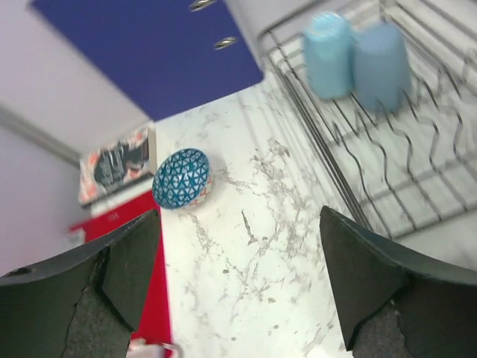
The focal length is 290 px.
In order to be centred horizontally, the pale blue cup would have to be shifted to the left.
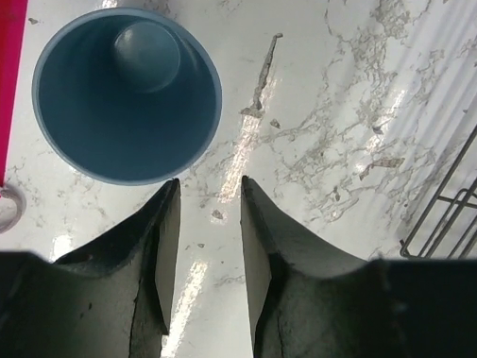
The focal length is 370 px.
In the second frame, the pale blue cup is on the left.
